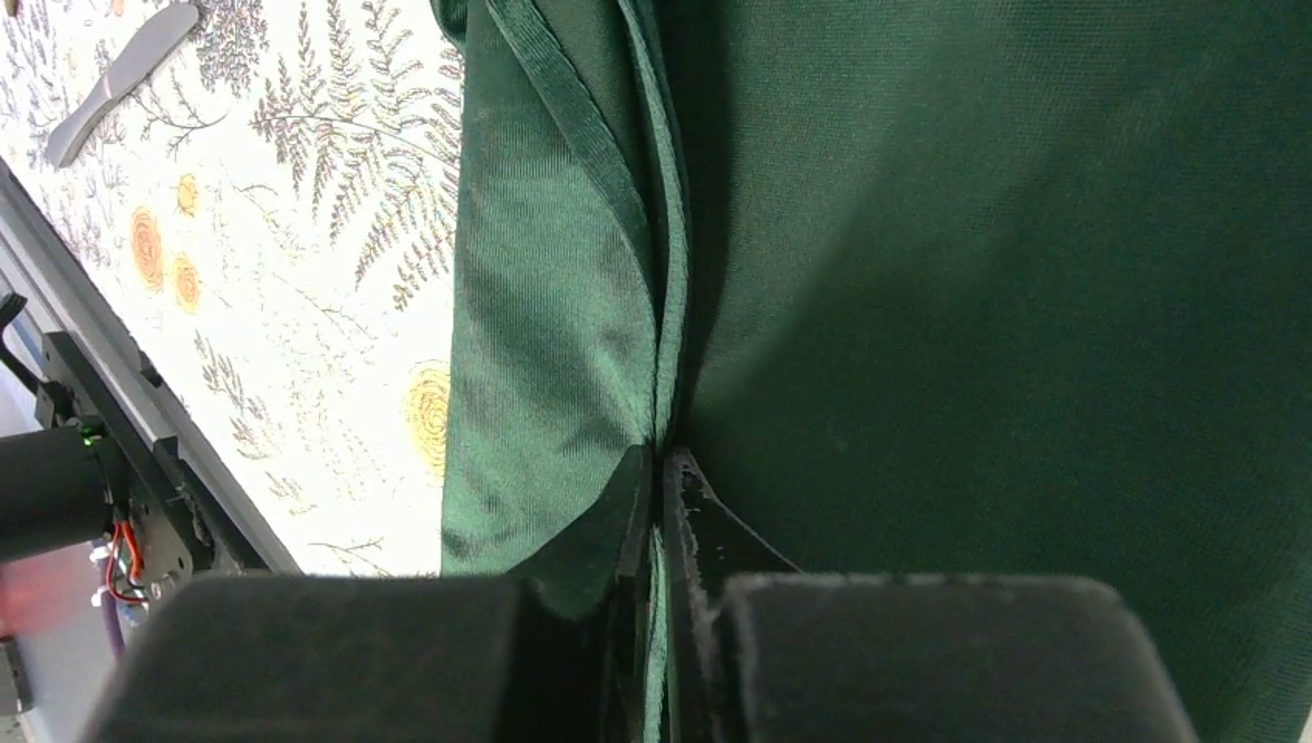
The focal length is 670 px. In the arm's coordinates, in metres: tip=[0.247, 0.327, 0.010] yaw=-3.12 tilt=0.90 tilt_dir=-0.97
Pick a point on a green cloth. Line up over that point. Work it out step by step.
Green cloth: pixel (986, 184)
Going straight down, the gripper lands at: (671, 456)
Offset right in the image ≈ 0.063 m
Offset up in the image ≈ 0.056 m
Image right, in the arm's axes = (cos(yaw), sin(yaw)) = (cos(-3.12), sin(-3.12)) = (-1.000, -0.022)
Image up, in the arm's axes = (-sin(yaw), cos(yaw)) = (0.022, -1.000)
Move = offset right * image right + offset up * image up = 0.063 * (-1.000, -0.022) + 0.056 * (0.022, -1.000) = (-0.062, -0.057) m
Target = tip + move = (0.247, 0.327) + (-0.062, -0.057) = (0.185, 0.270) m
Distance to move = sqrt((-0.062)^2 + (-0.057)^2) = 0.084 m
Lined up to begin with (within 0.02 m)? 0.084 >= 0.02, so no
